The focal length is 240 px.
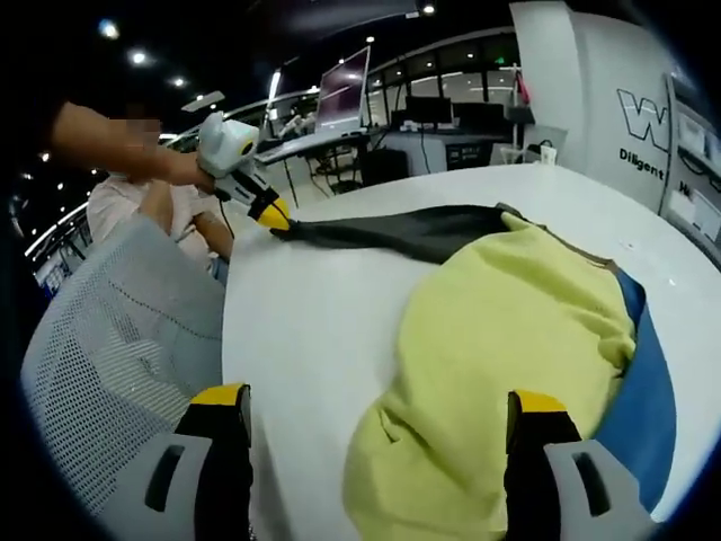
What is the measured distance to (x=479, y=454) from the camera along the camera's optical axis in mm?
93

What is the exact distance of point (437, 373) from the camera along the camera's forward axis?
127mm

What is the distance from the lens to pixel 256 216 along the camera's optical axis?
0.956 feet

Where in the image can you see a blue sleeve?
(642,395)

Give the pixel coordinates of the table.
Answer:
(304,327)

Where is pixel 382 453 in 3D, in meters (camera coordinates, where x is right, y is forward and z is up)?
(0.005, 0.108, -0.096)

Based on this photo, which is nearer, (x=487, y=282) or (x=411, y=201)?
(x=487, y=282)

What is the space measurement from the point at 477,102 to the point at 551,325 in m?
3.93

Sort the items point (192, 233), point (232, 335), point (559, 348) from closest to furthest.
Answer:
point (559, 348)
point (232, 335)
point (192, 233)

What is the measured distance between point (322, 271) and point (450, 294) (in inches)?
5.97

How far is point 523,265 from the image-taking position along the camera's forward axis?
0.601ft

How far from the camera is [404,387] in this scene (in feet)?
0.40

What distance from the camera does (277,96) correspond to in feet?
13.18

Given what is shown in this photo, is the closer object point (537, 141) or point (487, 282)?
point (487, 282)

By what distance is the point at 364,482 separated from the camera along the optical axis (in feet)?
0.30

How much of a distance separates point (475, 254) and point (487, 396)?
12.8 centimetres

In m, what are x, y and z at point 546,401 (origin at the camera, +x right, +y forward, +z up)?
(0.070, 0.069, -0.049)

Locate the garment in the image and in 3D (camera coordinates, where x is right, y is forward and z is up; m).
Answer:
(507,348), at (0.093, 0.142, -0.047)

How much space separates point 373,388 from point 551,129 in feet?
7.97

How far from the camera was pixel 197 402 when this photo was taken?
0.07 meters
